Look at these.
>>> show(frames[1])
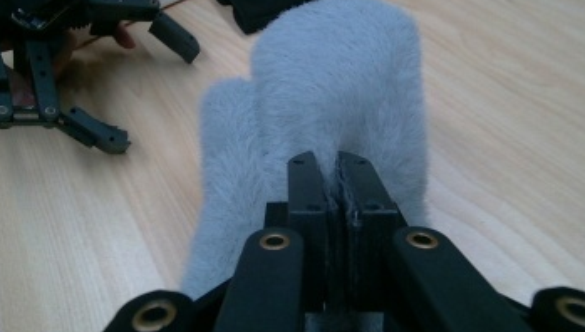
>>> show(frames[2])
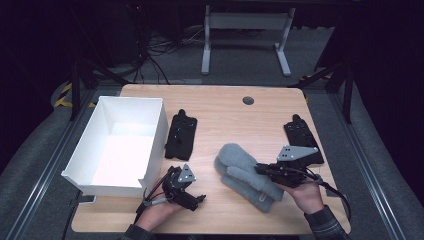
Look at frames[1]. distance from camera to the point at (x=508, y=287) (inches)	7
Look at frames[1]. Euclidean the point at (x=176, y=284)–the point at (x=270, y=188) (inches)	4
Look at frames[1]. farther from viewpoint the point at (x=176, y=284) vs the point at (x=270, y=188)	point at (x=176, y=284)
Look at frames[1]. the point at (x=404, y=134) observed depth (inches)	6
